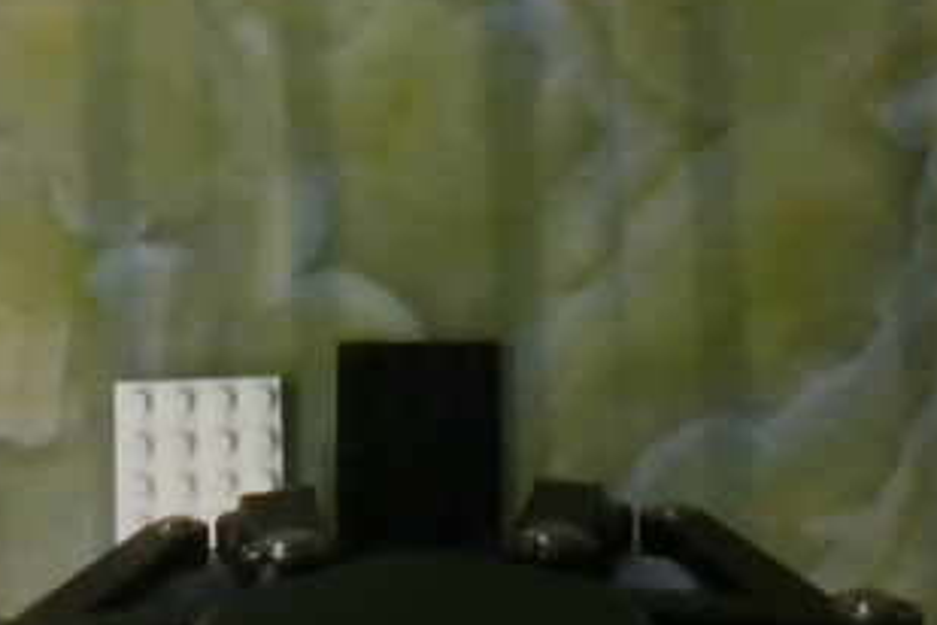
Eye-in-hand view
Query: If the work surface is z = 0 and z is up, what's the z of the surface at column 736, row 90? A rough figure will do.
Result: 0.00 m
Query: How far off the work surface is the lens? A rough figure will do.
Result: 0.27 m
